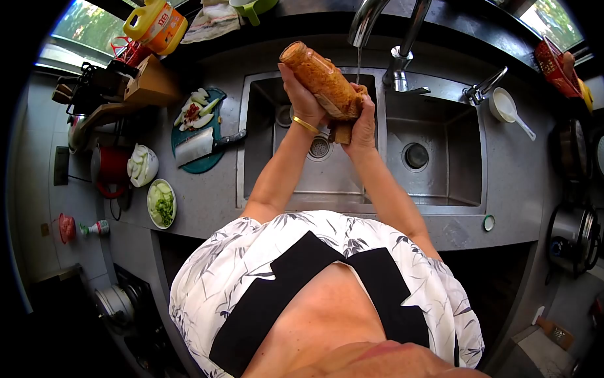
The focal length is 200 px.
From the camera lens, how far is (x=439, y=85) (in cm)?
45.3

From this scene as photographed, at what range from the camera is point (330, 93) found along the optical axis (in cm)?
29.4

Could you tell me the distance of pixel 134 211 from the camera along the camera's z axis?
2.137 ft

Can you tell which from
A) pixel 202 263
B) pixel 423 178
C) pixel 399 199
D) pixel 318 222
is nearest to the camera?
pixel 202 263

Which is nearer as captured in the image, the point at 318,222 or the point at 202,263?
the point at 202,263

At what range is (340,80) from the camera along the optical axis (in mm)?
287

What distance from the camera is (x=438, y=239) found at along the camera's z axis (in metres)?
0.460

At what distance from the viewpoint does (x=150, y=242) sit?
658 mm

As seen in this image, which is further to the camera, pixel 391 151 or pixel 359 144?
pixel 391 151

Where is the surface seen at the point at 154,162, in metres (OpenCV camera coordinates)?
(-0.531, -0.102, 0.584)

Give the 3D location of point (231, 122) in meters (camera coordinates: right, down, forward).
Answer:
(-0.213, -0.202, 0.565)

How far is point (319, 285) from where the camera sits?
0.193 m

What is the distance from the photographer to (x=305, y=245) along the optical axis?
0.778 ft

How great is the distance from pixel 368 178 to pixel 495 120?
0.536m

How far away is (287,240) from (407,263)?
0.509 feet

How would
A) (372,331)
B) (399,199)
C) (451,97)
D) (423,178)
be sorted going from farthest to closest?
(423,178) > (451,97) > (399,199) > (372,331)

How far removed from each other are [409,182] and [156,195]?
0.910 m

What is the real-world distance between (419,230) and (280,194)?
0.893ft

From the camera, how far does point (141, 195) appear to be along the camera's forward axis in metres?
0.637

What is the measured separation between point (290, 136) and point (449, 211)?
1.549ft

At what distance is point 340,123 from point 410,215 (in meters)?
0.213

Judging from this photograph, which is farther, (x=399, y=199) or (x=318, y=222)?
(x=399, y=199)

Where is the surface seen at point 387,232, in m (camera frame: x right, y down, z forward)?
(0.126, 0.064, 0.278)
